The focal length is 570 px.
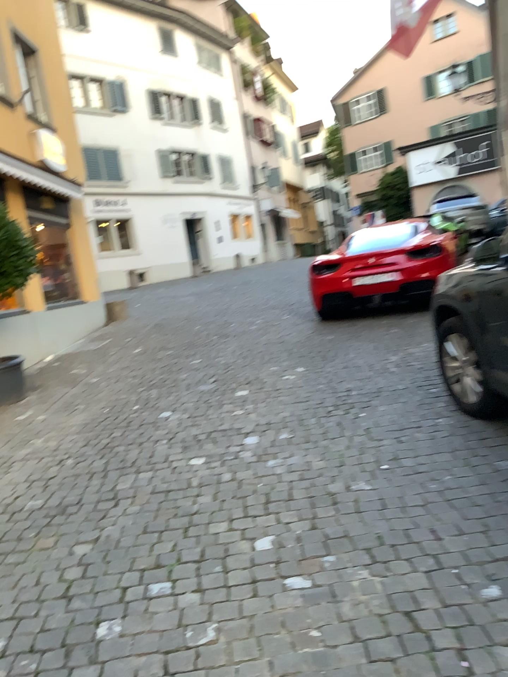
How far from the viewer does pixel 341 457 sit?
3.35 meters

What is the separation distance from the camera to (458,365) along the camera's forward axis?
372 centimetres

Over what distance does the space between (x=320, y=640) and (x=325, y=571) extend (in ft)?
1.26

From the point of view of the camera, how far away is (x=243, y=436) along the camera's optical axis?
3.96 m

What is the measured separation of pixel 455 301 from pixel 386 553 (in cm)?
182

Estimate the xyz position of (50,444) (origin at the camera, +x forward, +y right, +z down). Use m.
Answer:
(4.40, -1.58, 0.88)

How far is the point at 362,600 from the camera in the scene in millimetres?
2064

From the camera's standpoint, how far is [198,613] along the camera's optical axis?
6.95 ft

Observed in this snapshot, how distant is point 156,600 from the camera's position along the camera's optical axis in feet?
7.32

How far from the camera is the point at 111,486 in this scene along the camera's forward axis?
11.2 feet

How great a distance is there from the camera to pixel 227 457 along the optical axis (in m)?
3.61

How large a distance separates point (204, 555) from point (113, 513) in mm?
765

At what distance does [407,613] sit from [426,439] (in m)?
1.60

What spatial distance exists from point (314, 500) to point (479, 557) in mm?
865

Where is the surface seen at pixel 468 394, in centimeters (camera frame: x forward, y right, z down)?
(363, 138, 40)

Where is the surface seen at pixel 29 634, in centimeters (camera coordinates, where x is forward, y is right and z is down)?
(213, -84, 115)

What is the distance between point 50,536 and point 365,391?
2.59 m

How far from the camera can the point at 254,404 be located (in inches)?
183
